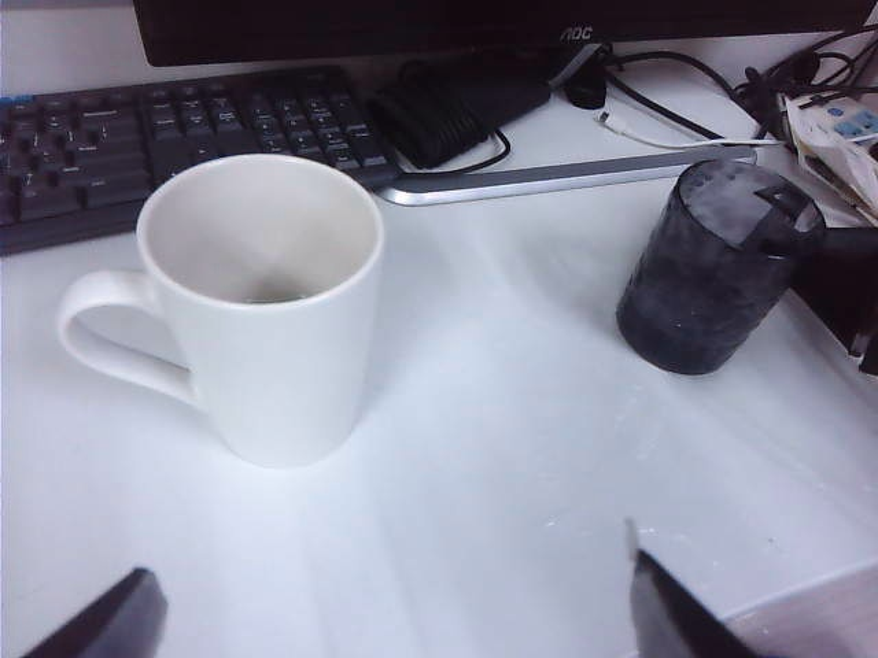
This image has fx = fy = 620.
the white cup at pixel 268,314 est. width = 10.2 centimetres.
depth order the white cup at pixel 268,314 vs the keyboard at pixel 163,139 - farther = The keyboard.
